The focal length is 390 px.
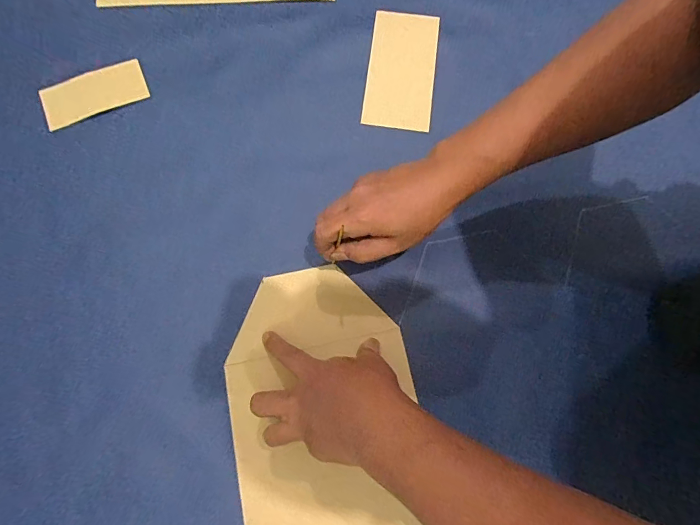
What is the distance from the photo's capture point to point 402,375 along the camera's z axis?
38.8 centimetres

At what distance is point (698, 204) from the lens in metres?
0.447

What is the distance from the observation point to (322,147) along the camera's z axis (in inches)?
18.03

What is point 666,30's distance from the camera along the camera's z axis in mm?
267

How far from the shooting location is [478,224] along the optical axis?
434 millimetres

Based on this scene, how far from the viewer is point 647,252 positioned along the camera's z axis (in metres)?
0.426

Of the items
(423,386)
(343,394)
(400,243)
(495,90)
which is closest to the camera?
(343,394)

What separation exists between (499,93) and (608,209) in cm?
18.6

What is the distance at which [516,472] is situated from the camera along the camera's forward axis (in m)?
0.218

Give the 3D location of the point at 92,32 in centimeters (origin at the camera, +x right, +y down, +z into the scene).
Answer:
(-32.3, -28.9, 49.1)

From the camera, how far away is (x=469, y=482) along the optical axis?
21.1 cm

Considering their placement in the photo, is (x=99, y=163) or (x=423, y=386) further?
(x=99, y=163)

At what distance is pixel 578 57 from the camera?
295 millimetres

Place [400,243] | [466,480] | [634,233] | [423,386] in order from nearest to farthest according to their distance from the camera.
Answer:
[466,480], [400,243], [423,386], [634,233]

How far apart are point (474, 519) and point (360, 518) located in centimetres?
19.2

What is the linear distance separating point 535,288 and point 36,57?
0.651 m

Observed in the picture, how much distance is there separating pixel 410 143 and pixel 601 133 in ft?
0.658

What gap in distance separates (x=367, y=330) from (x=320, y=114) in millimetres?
258

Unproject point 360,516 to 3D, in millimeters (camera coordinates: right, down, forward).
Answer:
(9, 232, 357)

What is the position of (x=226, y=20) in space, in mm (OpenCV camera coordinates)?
(-157, -307, 494)

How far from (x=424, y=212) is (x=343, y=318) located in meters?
0.143

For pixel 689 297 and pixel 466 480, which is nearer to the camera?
pixel 466 480

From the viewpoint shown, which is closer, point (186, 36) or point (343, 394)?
point (343, 394)
